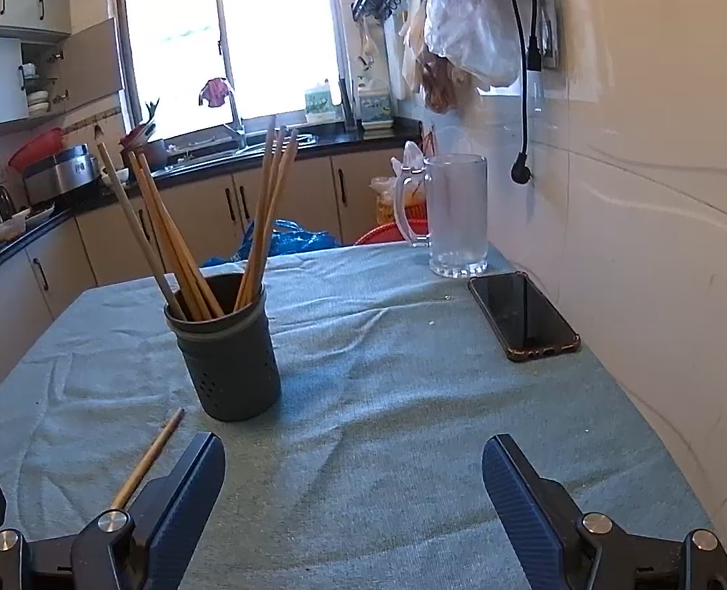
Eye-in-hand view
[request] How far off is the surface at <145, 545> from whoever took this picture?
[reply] Approx. 2.4 inches
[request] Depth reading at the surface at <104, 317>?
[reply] Approx. 20.5 inches
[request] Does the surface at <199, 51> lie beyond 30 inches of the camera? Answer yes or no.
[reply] Yes
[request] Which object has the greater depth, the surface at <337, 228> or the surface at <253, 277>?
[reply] The surface at <337, 228>
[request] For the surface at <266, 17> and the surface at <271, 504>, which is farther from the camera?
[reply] The surface at <266, 17>
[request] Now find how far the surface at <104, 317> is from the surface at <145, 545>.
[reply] Approx. 22.5 inches
